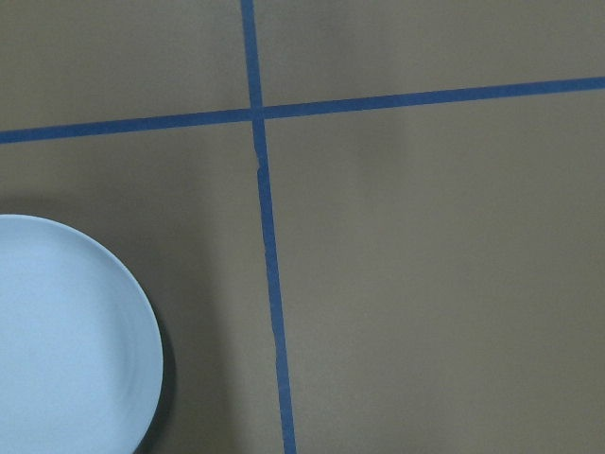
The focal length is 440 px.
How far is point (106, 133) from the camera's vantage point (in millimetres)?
355

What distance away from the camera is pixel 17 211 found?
358 millimetres

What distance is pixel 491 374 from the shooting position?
37.4 centimetres

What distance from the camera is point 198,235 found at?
0.36 meters

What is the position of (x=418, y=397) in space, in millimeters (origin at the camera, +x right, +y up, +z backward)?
(98, -147, -373)

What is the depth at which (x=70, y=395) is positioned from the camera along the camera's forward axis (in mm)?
362

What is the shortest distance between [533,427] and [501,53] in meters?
0.32

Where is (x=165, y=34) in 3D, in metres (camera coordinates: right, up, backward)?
(-0.111, 0.154, -0.353)

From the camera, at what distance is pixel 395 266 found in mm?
367

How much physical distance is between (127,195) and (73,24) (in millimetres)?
143

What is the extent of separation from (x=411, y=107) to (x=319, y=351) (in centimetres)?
21.7

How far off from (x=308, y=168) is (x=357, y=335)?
14.6 centimetres

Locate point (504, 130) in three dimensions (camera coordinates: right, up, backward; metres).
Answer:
(0.167, 0.079, -0.365)

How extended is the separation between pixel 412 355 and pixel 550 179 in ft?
0.62

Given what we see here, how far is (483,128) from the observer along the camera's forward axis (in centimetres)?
36.4

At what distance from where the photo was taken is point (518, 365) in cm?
37.4

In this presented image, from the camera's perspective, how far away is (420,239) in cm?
36.7

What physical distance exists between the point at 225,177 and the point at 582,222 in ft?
1.00
